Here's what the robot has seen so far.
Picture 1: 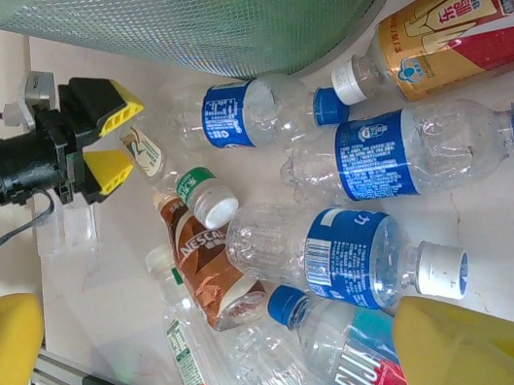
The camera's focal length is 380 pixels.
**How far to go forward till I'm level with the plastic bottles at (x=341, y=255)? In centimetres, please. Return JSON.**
{"estimate_cm": 12.4}

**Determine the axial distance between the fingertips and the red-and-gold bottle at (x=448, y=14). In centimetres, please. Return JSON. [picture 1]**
{"estimate_cm": 15.5}

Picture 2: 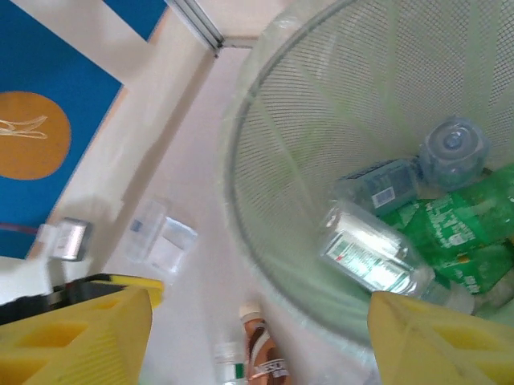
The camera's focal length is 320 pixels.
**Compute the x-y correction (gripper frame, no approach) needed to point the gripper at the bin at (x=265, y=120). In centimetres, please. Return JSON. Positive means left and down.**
{"left_cm": -0.5, "down_cm": -0.5}

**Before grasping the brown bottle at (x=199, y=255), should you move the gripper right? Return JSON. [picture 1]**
{"estimate": false}

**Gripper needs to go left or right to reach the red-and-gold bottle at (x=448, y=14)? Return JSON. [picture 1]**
{"estimate": "right"}

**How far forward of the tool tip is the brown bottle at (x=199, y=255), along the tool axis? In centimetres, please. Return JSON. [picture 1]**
{"estimate_cm": 20.1}

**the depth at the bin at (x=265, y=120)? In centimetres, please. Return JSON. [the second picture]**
{"estimate_cm": 27.1}

